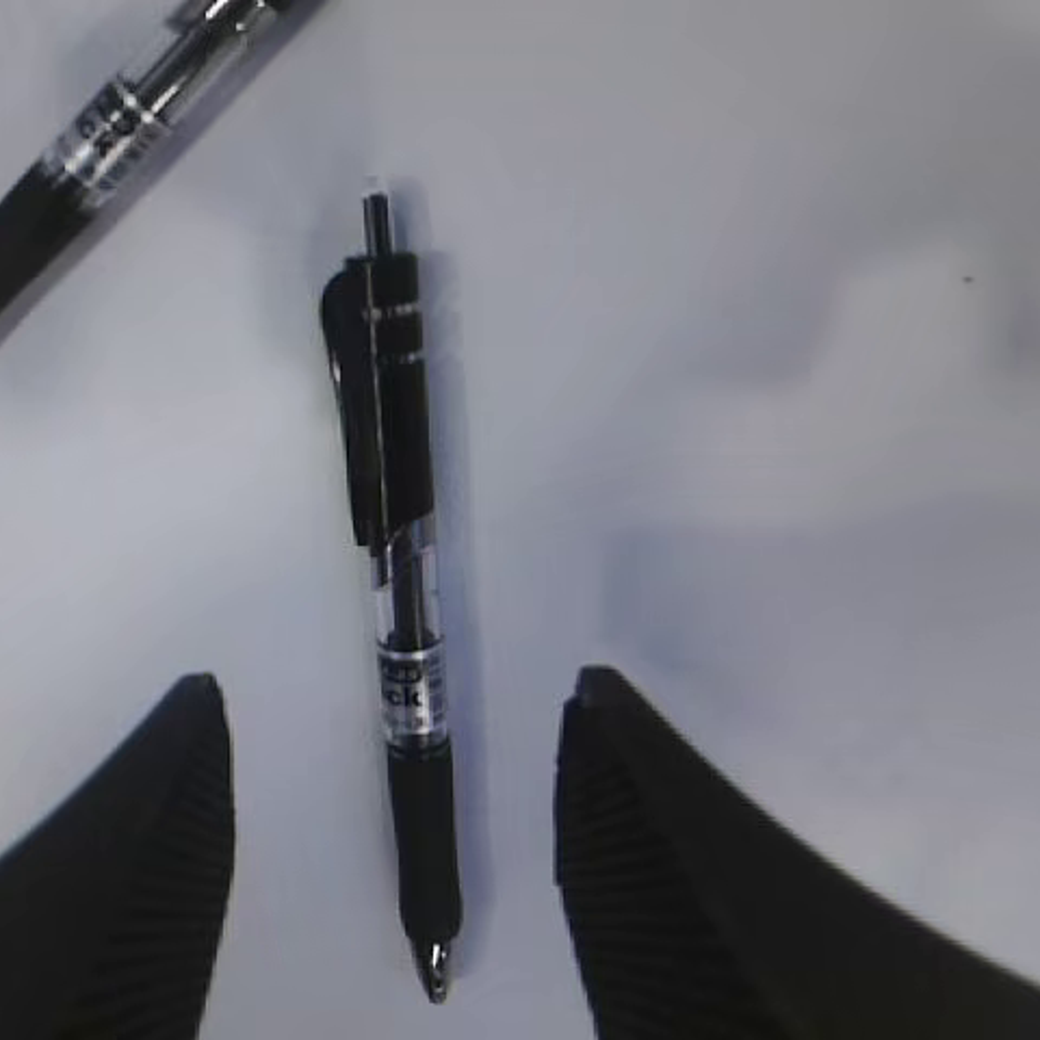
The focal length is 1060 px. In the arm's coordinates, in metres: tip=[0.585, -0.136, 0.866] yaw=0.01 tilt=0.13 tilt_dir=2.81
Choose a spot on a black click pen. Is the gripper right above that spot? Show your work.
Black click pen: at (141, 107)
Going straight down, the gripper lands at: (424, 511)
Offset right in the picture ≈ -0.043 m
Offset up in the picture ≈ 0.060 m
Picture right, in the arm's axes = (cos(yaw), sin(yaw)) = (cos(0.01), sin(0.01)) = (1.000, 0.010)
Picture up, in the arm's axes = (-sin(yaw), cos(yaw)) = (-0.010, 1.000)
Move = offset right × picture right + offset up × picture up = -0.043 × (1.000, 0.010) + 0.060 × (-0.010, 1.000) = (-0.044, 0.060) m
Goal = tip + move = (0.585, -0.136) + (-0.044, 0.060) = (0.541, -0.076) m
Distance to move = √((-0.044)² + 0.060²) = 0.074 m
Lined up (within 0.02 m)? 0.074 ≥ 0.02, so no
